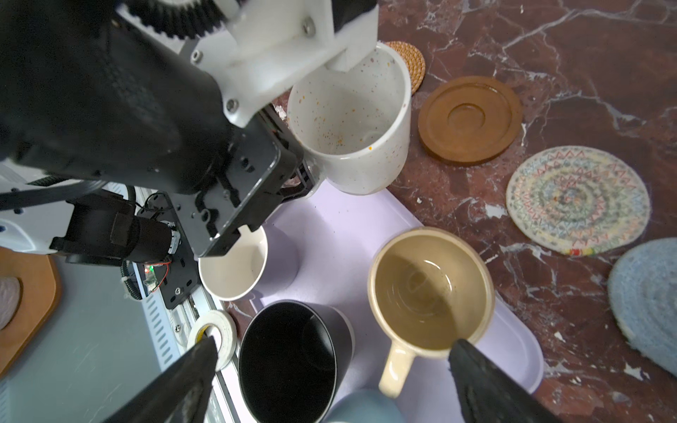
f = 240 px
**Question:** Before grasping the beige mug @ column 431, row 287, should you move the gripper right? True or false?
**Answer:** true

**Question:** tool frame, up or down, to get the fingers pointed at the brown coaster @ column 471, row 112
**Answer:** You'd move up.

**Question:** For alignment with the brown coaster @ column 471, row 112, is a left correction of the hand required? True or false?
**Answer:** false

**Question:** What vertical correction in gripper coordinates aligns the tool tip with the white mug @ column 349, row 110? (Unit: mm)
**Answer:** The up/down move of the end effector in its own frame that lines it up with the white mug @ column 349, row 110 is 67 mm up.

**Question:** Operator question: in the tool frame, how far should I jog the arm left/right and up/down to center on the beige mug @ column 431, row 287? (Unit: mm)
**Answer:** You'd move 105 mm to the right and 89 mm down.

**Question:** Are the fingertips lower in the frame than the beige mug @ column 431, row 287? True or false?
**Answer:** True.

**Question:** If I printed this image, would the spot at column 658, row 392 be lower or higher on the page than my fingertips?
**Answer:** The spot at column 658, row 392 is lower in the image.

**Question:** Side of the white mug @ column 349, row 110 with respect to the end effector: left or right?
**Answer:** Pretty sure it's right.

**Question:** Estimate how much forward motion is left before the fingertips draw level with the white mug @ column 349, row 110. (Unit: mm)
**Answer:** Roughly 191 mm ahead of the tips.

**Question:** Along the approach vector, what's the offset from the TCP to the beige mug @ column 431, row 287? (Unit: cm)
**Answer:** Approximately 13.0 cm.

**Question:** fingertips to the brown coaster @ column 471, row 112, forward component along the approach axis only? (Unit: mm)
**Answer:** 249 mm more.

